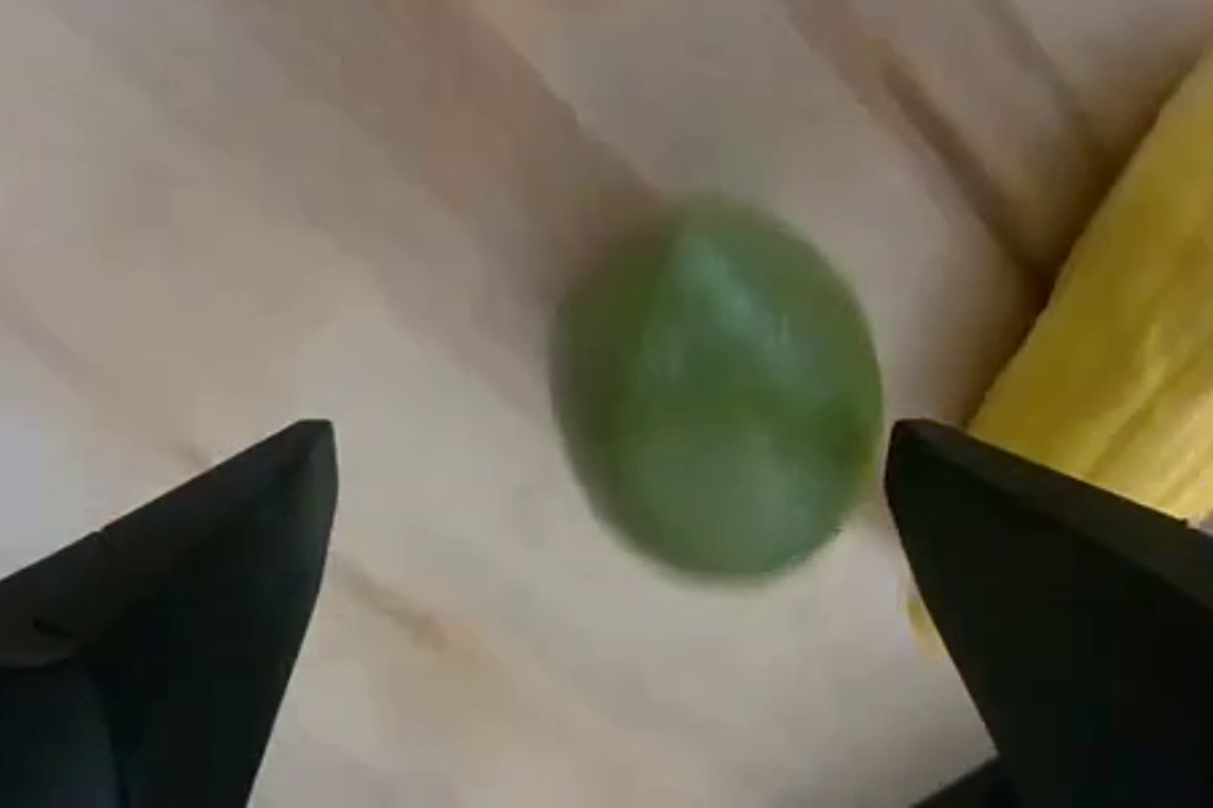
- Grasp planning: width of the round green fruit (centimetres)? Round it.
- approx. 6 centimetres
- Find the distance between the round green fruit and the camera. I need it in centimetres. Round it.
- approx. 14 centimetres
